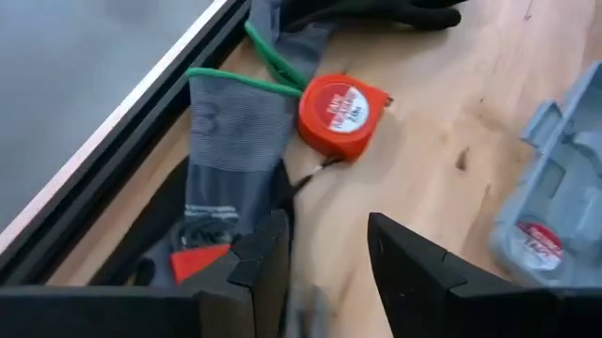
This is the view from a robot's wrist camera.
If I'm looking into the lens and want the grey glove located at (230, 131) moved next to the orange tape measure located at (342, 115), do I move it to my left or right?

Left

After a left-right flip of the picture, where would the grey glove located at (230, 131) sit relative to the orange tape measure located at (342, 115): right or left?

Right

